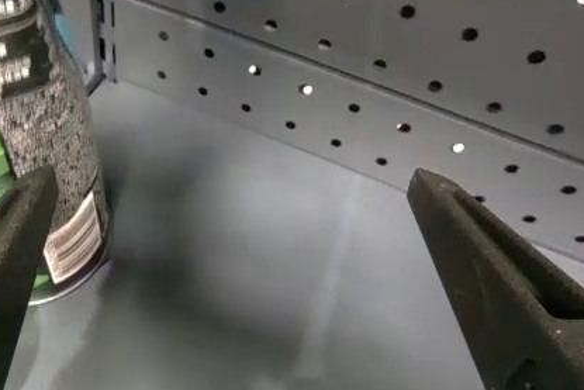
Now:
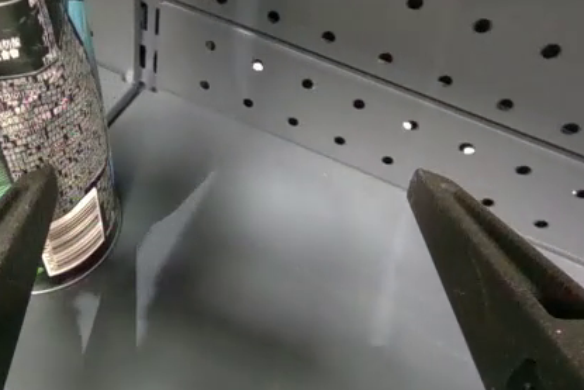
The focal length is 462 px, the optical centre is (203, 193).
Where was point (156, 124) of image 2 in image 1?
[117, 114]
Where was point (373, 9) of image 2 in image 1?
out of view
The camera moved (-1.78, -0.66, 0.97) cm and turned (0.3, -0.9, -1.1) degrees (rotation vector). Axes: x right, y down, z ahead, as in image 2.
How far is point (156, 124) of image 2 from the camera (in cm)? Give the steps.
In image 1: (117, 114)
Lens distortion: small
Without the rotation = (117, 114) rotated by (-0.3, 0.9, 1.1) degrees = (126, 115)
Shift in x = 126 - 156 = -30 px
Pixels from centre = 126 - 203 = -77 px
Depth = (focal length · move right - pixels from centre · move ahead) / shift = (462 · (-1.78) - (-77) · 0.97) / (-30) = (-822.36 - (-74.69)) / (-30) = -747.67 / (-30) = 24.9 cm
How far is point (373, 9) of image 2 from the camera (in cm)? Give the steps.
In image 1: out of view, so can't triangulate
Depth by eye ≈ 17.2 cm
